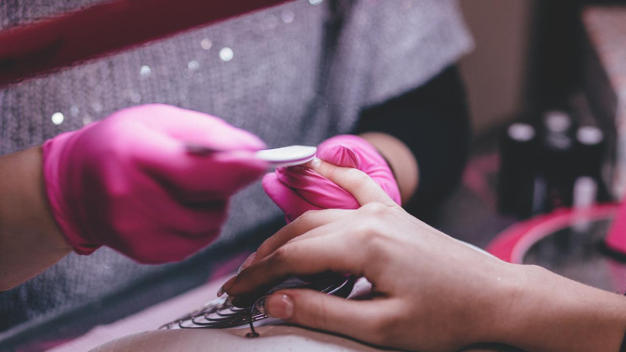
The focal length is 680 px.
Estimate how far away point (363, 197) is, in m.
0.49
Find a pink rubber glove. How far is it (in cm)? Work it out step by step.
Position in the image: (147, 182)
Edge pixels: (48, 196), (264, 163)
Apparent size = √((264 - 48)² + (196 - 163)²) = 219 px
True size ≈ 13.0 cm
Depth = focal length · true size / apparent size = 680 · 13.0 / 219 = 40.4 cm
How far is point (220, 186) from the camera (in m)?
0.39
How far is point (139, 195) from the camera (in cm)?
39.7
